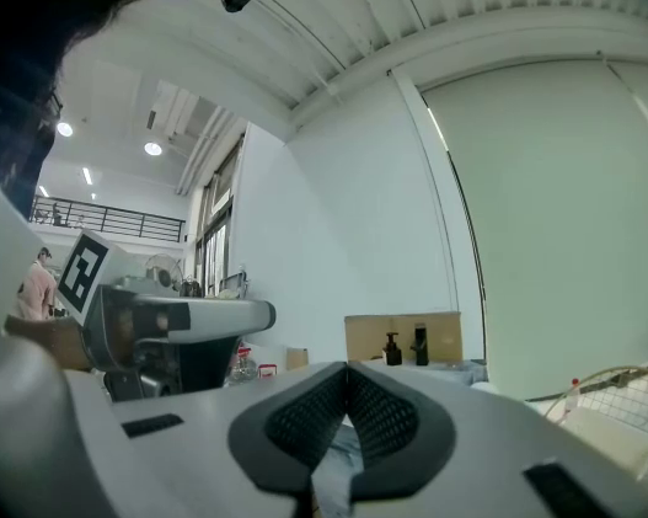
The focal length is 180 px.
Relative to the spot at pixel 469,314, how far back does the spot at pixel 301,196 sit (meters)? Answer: 0.83 m
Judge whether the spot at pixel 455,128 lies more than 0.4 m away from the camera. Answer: yes
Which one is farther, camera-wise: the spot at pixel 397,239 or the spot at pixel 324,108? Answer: the spot at pixel 324,108
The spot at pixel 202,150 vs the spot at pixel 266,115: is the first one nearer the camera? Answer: no
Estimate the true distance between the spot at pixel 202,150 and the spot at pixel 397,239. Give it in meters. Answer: 5.25 m
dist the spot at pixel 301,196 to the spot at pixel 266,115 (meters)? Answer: 0.83 m
